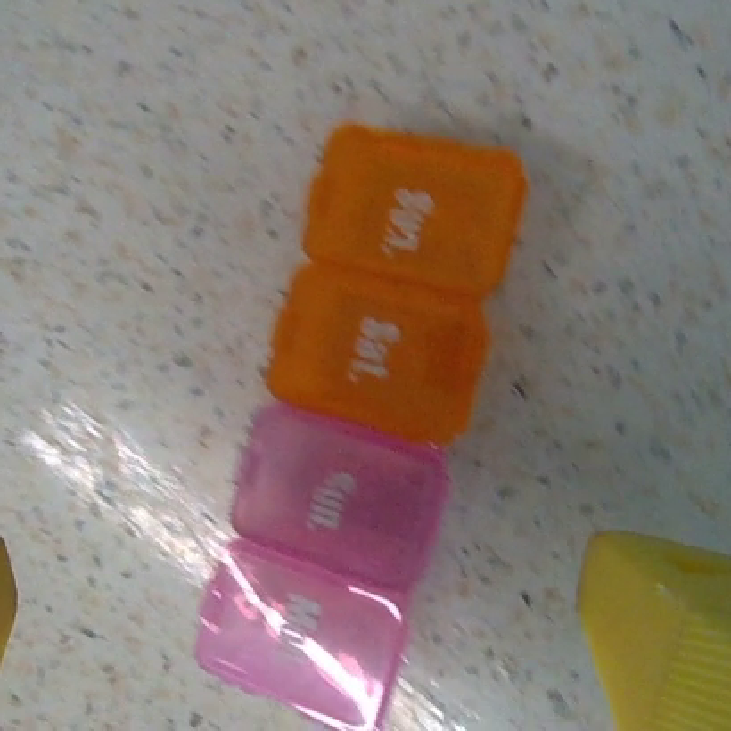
Tell me the distance from the viewpoint to the containers. (in mm) approx. 135 millimeters
What gripper opening do I need for one of the containers? (in mm) approx. 29 millimeters
How long is one of the containers physically? (in mm) approx. 41 millimeters
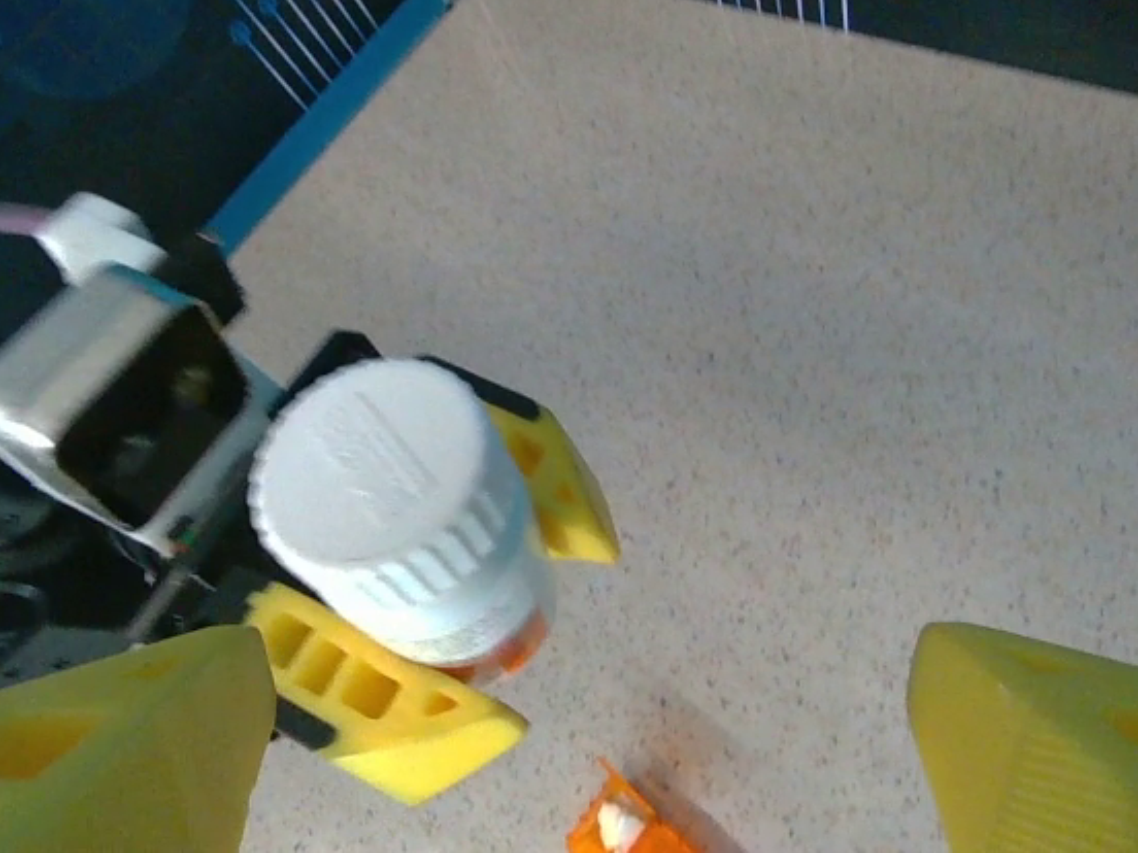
Tell me the distance from the viewpoint to the bottle. (in mm) approx. 126 millimeters
What gripper opening do I need for the bottle? (in mm) approx. 40 millimeters
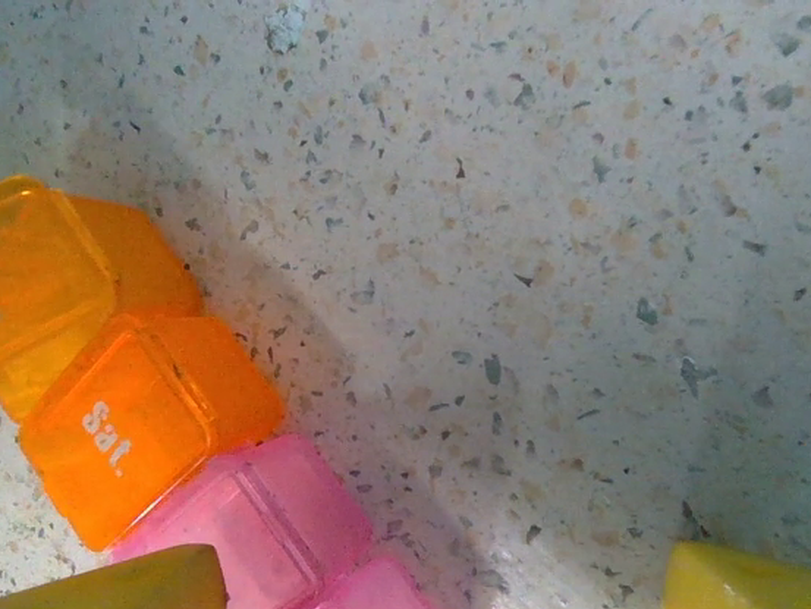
Tell me the distance from the viewpoint to the pink cells seen at x=299, y=573. (in mm) approx. 91 millimeters
What gripper opening do I need for the orange cells seen at x=123, y=418? (in mm) approx. 28 millimeters
